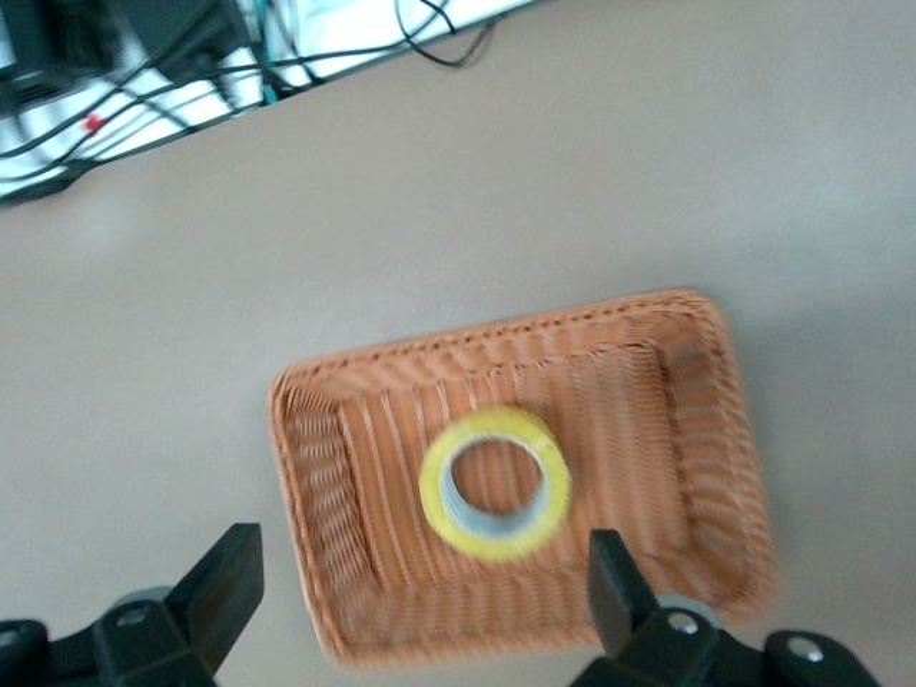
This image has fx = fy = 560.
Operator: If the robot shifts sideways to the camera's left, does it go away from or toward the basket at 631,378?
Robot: away from
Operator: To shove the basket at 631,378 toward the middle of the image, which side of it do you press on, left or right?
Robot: right
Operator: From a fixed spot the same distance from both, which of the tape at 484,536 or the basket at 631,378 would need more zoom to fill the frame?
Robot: the tape
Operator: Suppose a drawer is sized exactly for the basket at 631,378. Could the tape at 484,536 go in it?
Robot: yes
